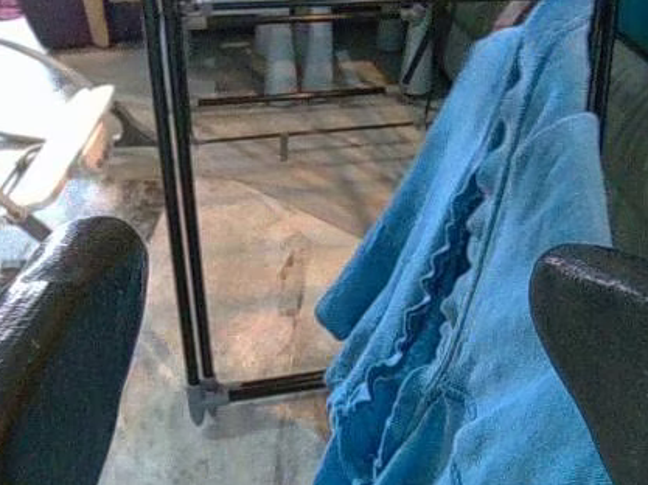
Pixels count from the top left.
40mm: is the spot at (121, 252) farther than that from the camera? yes
Length of the straight line joining the spot at (205, 408) and the garment at (488, 372)? Give it in mm. 691mm
Would the garment at (488, 372) be farther from the viewpoint than the spot at (69, 97)? no
From the camera, how far is the spot at (205, 408)? Give it in mm. 816mm
Could you estimate how much farther the spot at (496, 156) is from the camera than the spot at (605, 227)? Give it in mm. 29mm
For this photo, is the spot at (449, 305) or the spot at (260, 325) closer to the camera? the spot at (449, 305)
How far from the spot at (260, 325) is the spot at (605, 227)? Give it in mm. 814mm
